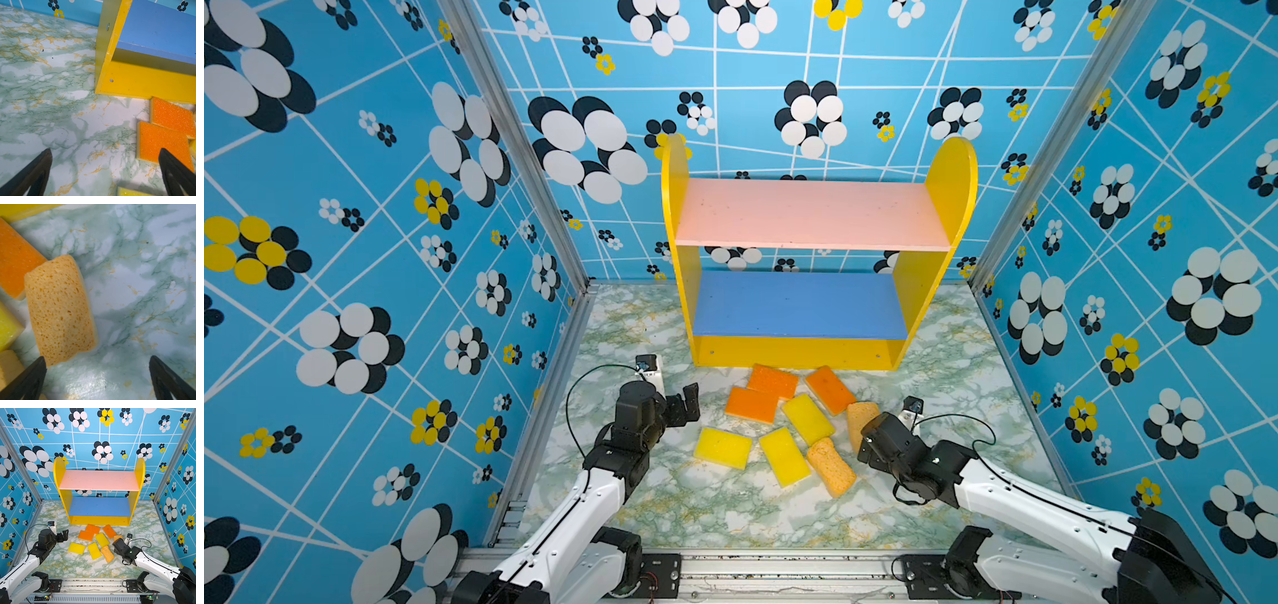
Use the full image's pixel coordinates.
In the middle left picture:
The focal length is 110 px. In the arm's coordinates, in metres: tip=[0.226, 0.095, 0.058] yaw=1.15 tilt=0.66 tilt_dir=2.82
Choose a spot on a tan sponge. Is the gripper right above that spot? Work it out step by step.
Tan sponge: at (58, 308)
Spot straight below the gripper: (97, 348)
Error right in the picture: about -0.041 m
Error up in the picture: about 0.046 m
Picture right, in the arm's axes = (cos(yaw), sin(yaw)) = (cos(1.15), sin(1.15)) = (0.408, 0.913)
Picture up, in the arm's axes = (-sin(yaw), cos(yaw)) = (-0.913, 0.408)
Move = error right * picture right + error up * picture up = -0.041 * (0.408, 0.913) + 0.046 * (-0.913, 0.408) = (-0.059, -0.019) m
New position = tip + move = (0.226, 0.095) + (-0.059, -0.019) = (0.167, 0.076) m
Distance to move = sqrt((-0.059)^2 + (-0.019)^2) = 0.062 m
Lined up (within 0.02 m)? 0.062 >= 0.02, so no
